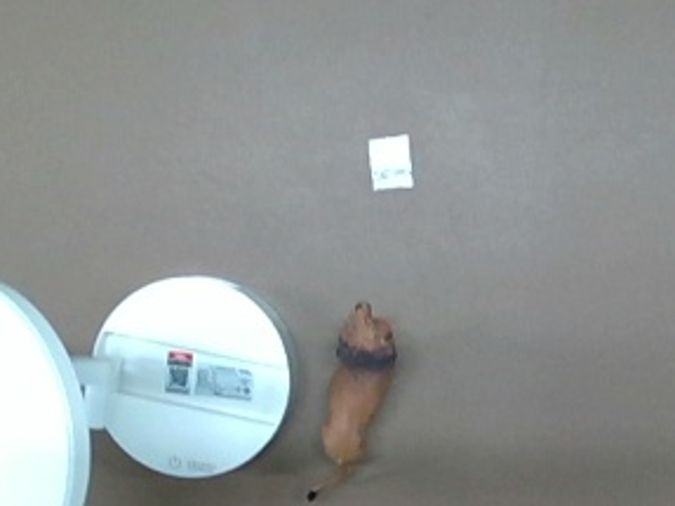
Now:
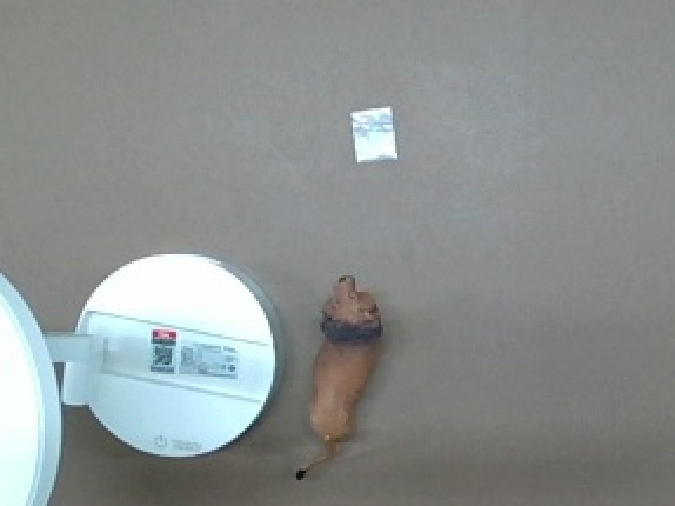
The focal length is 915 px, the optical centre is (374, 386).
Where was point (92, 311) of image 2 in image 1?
[109, 333]
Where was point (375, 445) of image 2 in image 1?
[386, 468]
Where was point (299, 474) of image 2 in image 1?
[311, 495]
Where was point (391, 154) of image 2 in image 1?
[407, 181]
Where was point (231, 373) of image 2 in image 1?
[246, 395]
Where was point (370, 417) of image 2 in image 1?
[382, 441]
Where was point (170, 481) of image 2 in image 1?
[183, 501]
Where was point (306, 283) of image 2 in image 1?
[322, 308]
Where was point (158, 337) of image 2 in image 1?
[174, 359]
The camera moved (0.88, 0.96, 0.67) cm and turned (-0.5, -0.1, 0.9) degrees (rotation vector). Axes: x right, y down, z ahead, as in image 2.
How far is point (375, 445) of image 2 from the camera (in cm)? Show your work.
Same point in image 1: (386, 468)
Lens distortion: small
Without the rotation = (386, 468) rotated by (0.5, 0.1, -0.9) degrees = (389, 460)
Disparity in y = 460 - 445 = 15 px
Pixels from centre = 460 - 386 = 74 px
Depth = (focal length * move down - pixels from centre * move ahead) / disparity = (915 * 0.96 - 74 * 0.67) / 15 = (878.4 - 49.58) / 15 = 828.82 / 15 = 55.3 cm
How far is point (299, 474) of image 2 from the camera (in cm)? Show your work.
Same point in image 1: (311, 495)
Lens distortion: small
Without the rotation = (311, 495) rotated by (0.5, 0.1, -0.9) degrees = (314, 488)
Disparity in x = 314 - 299 = 15 px
Pixels from centre = 314 - 374 = -60 px
Depth = (focal length * move right - pixels from centre * move ahead) / disparity = (915 * 0.88 - (-60) * 0.67) / 15 = (805.2 - (-40.2)) / 15 = 845.4 / 15 = 56.4 cm
